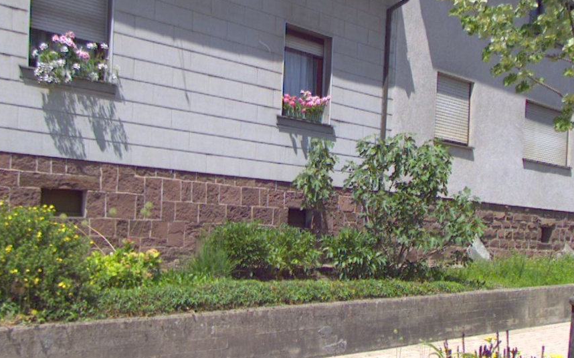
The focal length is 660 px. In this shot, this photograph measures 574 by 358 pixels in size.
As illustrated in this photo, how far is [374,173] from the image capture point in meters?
11.8

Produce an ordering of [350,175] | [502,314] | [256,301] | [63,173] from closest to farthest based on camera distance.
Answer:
[256,301]
[63,173]
[502,314]
[350,175]

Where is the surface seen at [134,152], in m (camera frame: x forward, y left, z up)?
(8.56, 1.98, 0.33)

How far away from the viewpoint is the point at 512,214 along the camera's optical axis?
14.9 metres

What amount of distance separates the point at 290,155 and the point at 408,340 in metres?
3.64

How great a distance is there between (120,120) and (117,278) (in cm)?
267

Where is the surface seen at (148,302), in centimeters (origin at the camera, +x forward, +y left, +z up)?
(575, 123, -105)

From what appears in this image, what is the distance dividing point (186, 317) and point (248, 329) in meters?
0.72

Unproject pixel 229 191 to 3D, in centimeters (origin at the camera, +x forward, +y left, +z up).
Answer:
(961, 84, -18)

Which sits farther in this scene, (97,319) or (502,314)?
(502,314)

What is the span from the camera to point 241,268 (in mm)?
8384

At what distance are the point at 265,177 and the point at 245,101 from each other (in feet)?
3.67

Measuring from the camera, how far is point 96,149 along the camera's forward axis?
26.9 ft

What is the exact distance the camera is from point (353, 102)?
11461 millimetres

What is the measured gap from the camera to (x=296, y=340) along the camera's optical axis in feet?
21.9

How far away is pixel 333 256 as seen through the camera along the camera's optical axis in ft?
31.0

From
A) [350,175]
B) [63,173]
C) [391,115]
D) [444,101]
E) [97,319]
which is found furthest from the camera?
[444,101]

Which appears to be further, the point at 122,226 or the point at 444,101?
the point at 444,101

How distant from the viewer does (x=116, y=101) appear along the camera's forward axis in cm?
839

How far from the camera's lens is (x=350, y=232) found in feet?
30.7

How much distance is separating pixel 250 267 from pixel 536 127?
9538 mm

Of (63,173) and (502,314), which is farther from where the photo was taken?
(502,314)

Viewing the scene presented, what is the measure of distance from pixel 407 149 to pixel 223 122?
274 centimetres
